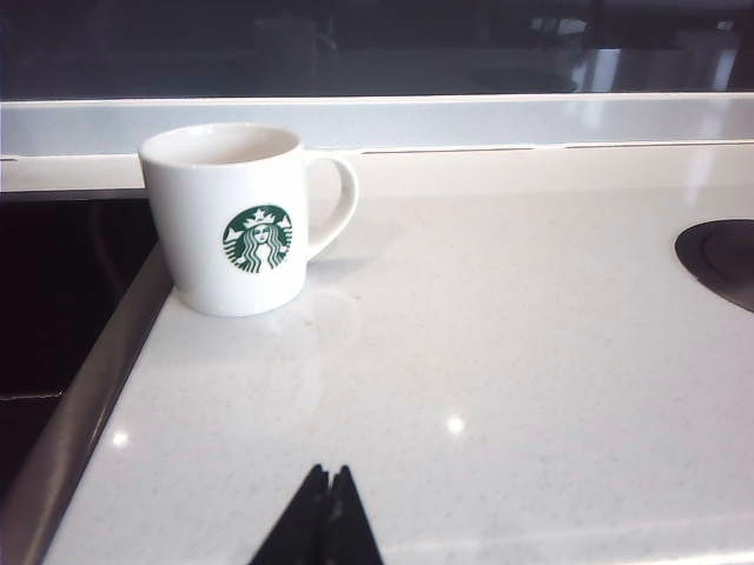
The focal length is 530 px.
### Is the mug located at column 226, row 183 more than 8 cm in width? Reply YES or NO.
YES

### I want to know how far the mug located at column 226, row 183 is from the camera.
26.2 cm

